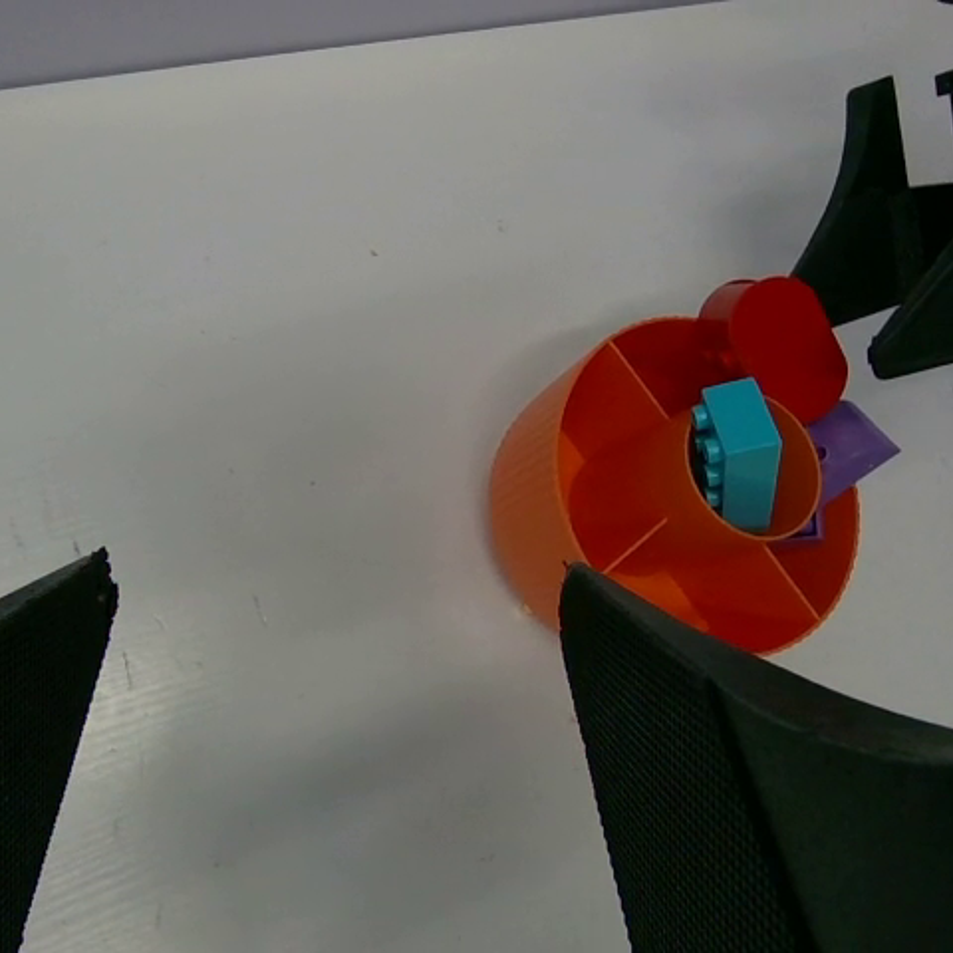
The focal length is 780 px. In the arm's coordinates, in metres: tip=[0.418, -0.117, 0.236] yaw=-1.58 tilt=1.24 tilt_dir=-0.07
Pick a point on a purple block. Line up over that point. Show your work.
Purple block: at (852, 447)
Spot straight below the gripper: (262, 687)
Error right in the image ≈ 0.230 m
Error up in the image ≈ 0.091 m
Image right, in the arm's axes = (cos(yaw), sin(yaw)) = (cos(-1.58), sin(-1.58)) = (-0.009, -1.000)
Image up, in the arm's axes = (-sin(yaw), cos(yaw)) = (1.000, -0.009)
Move = error right * image right + error up * image up = 0.230 * (-0.009, -1.000) + 0.091 * (1.000, -0.009) = (0.089, -0.231) m
Target = tip + move = (0.418, -0.117) + (0.089, -0.231) = (0.507, -0.348) m
Length of the move = sqrt(0.089^2 + (-0.231)^2) = 0.248 m
Lined up before the move (within 0.02 m)? 0.248 >= 0.02, so no
